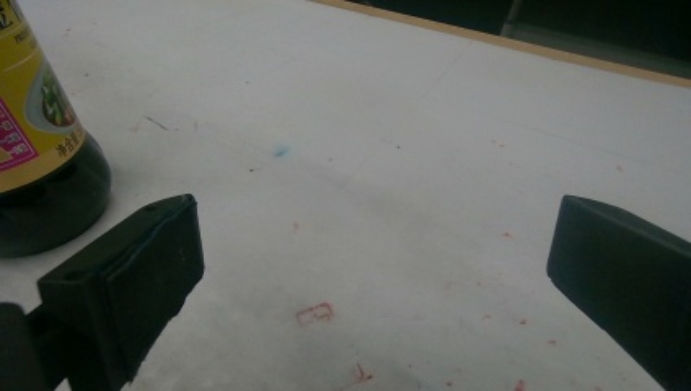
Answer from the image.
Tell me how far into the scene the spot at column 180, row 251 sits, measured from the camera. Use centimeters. about 7.5 cm
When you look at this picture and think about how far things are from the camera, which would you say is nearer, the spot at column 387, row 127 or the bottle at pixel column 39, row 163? the bottle at pixel column 39, row 163
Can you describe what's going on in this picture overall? A gripper with two dark jaws is held open over a pale, worn tabletop speckled with reddish marks and a blue smudge. A dark object with a colorful label is partly visible on the left. The table's tan edge runs across the top right, with a dark area beyond it.
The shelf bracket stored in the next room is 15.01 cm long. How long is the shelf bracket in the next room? The shelf bracket is 15.01 cm long.
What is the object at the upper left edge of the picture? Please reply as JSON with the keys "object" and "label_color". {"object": "bottle", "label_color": "yellow"}
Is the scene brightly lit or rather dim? It looks rather dim, with soft, muted light.
